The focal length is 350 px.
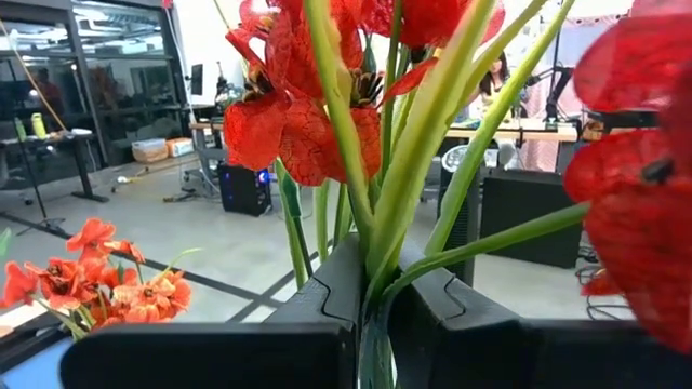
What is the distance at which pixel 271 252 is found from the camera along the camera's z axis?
8.672 ft

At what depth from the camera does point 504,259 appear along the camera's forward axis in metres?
2.414

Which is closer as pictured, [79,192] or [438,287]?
[438,287]

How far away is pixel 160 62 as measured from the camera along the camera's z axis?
506.2 cm

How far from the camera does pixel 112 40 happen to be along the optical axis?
14.955 ft

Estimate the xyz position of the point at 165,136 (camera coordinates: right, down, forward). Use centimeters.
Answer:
(-269.0, -82.2, 528.4)

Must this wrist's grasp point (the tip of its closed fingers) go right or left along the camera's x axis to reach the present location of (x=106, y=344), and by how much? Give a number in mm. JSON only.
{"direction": "left", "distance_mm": 34}

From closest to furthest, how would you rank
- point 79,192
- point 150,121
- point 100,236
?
point 100,236
point 79,192
point 150,121

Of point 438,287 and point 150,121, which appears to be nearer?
point 438,287

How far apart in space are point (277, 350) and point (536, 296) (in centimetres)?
234.8

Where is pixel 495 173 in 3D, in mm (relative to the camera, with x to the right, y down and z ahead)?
(1066, -125, 2470)

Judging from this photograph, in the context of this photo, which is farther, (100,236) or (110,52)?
(110,52)

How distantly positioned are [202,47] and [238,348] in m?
5.735

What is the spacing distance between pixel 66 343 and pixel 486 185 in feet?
7.674

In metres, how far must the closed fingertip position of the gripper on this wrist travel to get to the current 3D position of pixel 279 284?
2.236

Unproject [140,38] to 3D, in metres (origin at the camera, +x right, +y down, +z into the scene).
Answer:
(-2.817, -2.107, 4.807)

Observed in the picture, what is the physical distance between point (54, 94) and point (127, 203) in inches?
67.03

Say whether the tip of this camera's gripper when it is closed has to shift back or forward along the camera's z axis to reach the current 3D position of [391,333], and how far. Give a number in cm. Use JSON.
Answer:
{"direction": "back", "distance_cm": 2.1}

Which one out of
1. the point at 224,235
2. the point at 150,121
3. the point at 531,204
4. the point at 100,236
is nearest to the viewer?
the point at 100,236

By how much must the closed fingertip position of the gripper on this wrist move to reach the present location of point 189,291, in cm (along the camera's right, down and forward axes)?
(-13.2, 6.0, 16.6)

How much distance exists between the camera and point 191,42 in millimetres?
5017

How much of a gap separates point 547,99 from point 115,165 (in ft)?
16.996

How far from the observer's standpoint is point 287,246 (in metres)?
2.711

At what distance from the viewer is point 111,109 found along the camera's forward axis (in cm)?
465.3

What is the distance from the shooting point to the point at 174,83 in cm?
524.3

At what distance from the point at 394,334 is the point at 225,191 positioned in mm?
3504

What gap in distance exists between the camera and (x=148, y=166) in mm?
5024
